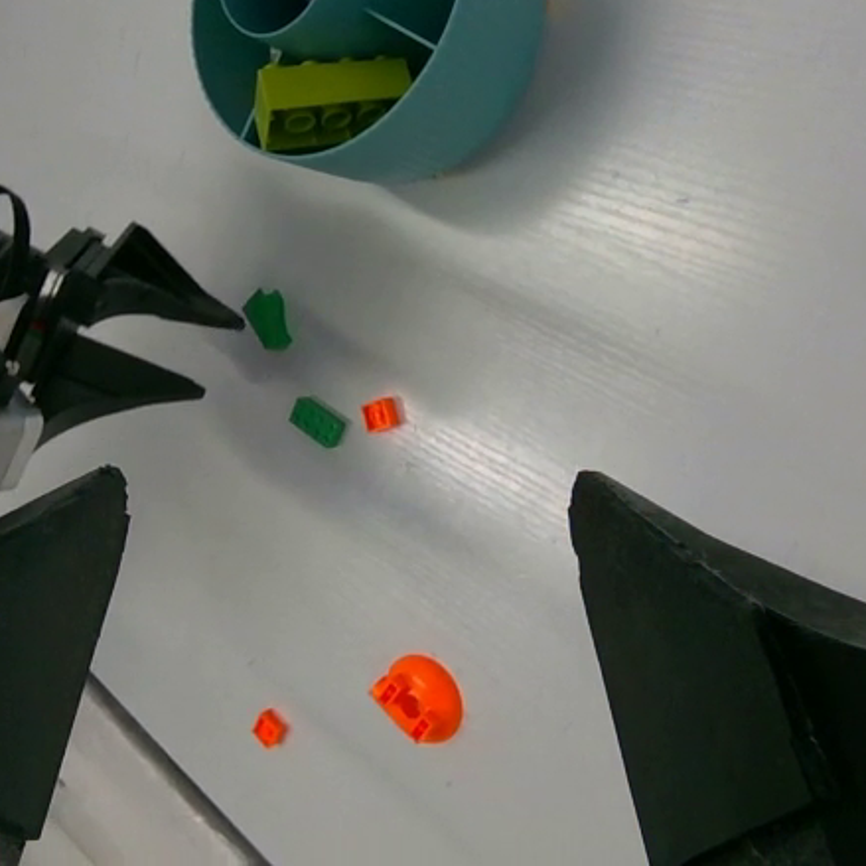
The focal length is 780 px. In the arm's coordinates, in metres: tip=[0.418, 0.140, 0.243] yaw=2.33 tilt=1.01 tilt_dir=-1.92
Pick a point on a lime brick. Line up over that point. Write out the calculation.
Lime brick: pixel (332, 91)
Going straight down, the gripper lands at: (670, 424)
Offset right in the image ≈ -0.108 m
Offset up in the image ≈ 0.136 m
Image right, in the arm's axes = (cos(yaw), sin(yaw)) = (cos(2.33), sin(2.33)) = (-0.688, 0.725)
Image up, in the arm's axes = (-sin(yaw), cos(yaw)) = (-0.725, -0.688)
Move = offset right × image right + offset up × image up = -0.108 × (-0.688, 0.725) + 0.136 × (-0.725, -0.688) = (-0.024, -0.172) m
New position = tip + move = (0.418, 0.140) + (-0.024, -0.172) = (0.394, -0.032) m
Distance to move = √((-0.024)² + (-0.172)²) = 0.174 m
Lined up before moving (within 0.02 m)? 0.174 ≥ 0.02, so no
